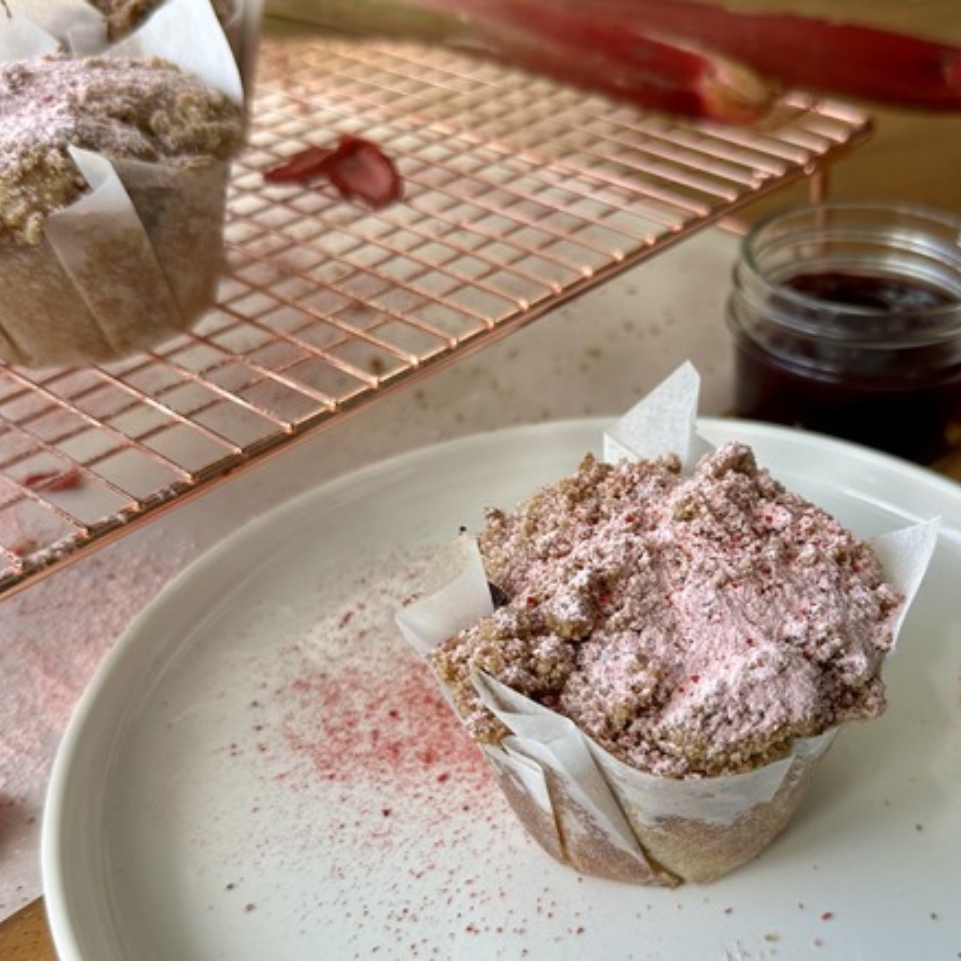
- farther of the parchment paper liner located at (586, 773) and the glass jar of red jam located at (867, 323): the glass jar of red jam
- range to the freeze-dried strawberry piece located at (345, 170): 48 centimetres
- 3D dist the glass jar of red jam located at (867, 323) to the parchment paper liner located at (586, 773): 16 centimetres
